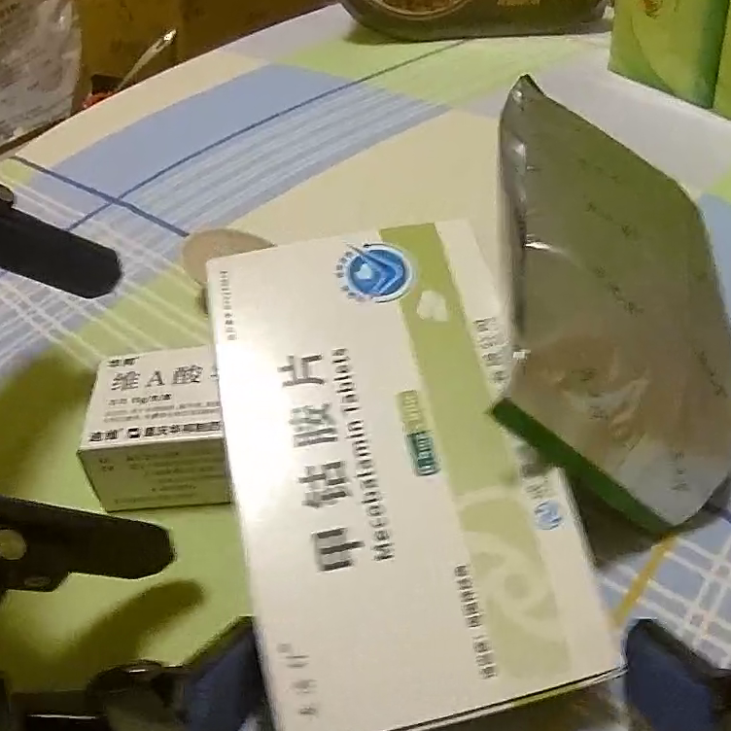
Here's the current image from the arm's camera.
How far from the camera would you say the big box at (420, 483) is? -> 15.3 centimeters.
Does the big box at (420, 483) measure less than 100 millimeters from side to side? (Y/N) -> Y.
